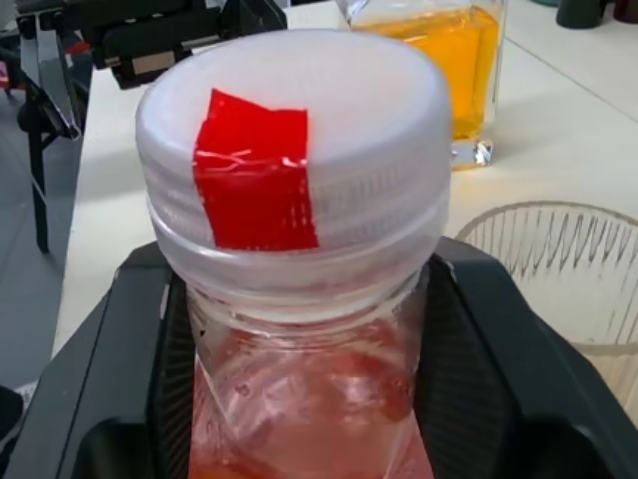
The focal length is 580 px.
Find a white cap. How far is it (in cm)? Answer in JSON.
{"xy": [291, 162], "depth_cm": 5.6}
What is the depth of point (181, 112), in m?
0.066
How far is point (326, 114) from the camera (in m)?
0.062
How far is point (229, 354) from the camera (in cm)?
7.7
